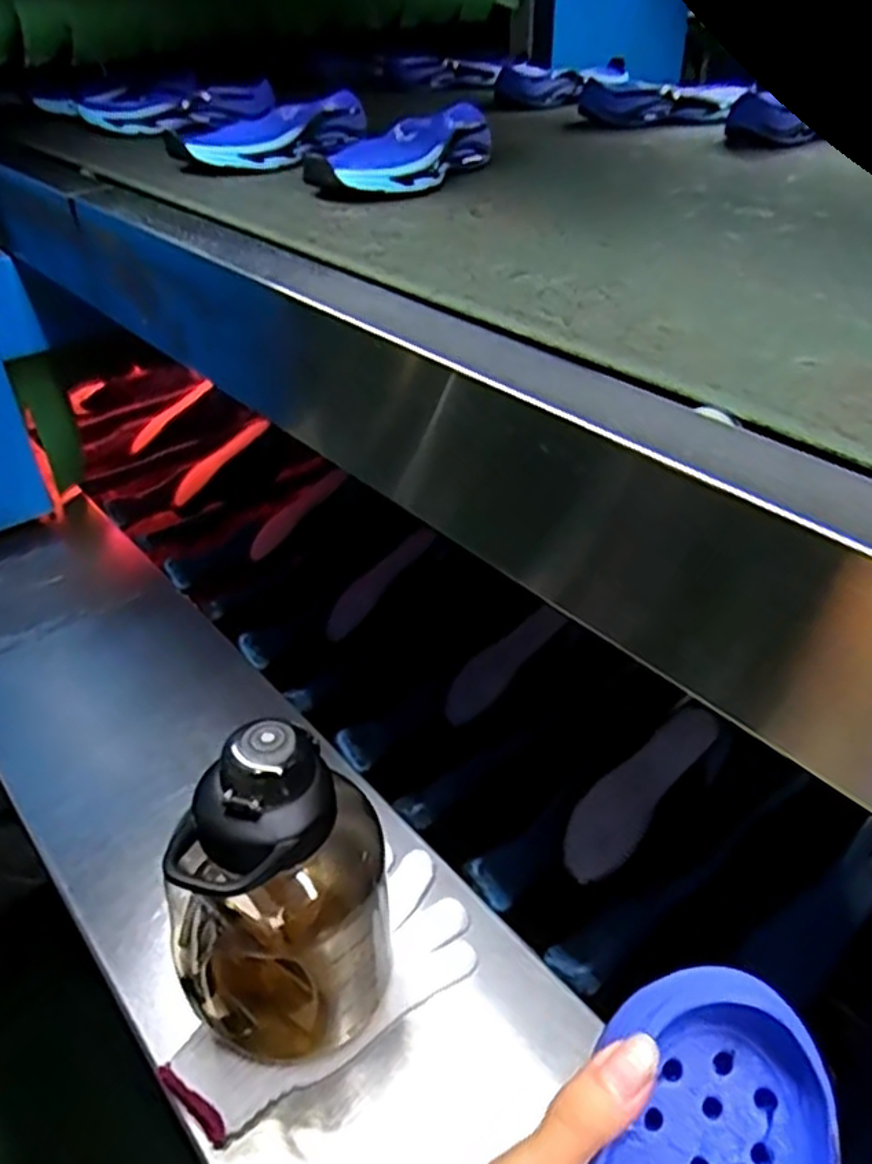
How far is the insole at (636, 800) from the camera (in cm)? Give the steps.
Edge pixels: (694, 705), (570, 876)
Physical size across the line of sight ~ 17.6 cm
Apparent size = sqrt((694 - 570)**2 + (876 - 705)**2) = 211 px
Focal length ~ 830 px
Depth = focal length * physical size / apparent size = 830 * 17.6 / 211 = 69.2 cm
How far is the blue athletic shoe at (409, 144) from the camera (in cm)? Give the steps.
Edge pixels: (305, 182), (487, 121)
Physical size across the line of sight ~ 15.7 cm
Apparent size = sqrt((487 - 305)**2 + (182 - 121)**2) = 192 px
Depth = focal length * physical size / apparent size = 830 * 15.7 / 192 = 67.9 cm
